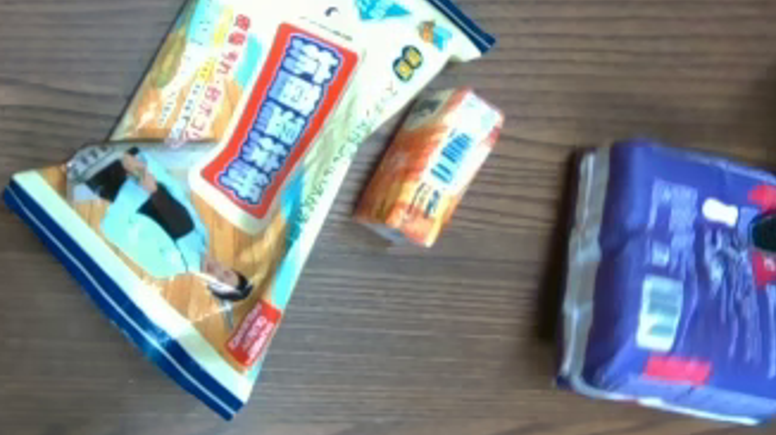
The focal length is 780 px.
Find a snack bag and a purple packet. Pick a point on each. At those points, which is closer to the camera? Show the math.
Snack bag: pixel (174, 215), depth ≈ 33.3 cm
Purple packet: pixel (681, 333), depth ≈ 38.3 cm
Comparison: 33.3 < 38.3
Answer: snack bag
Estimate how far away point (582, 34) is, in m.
0.422
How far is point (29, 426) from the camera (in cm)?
36.9
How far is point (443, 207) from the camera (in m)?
0.360
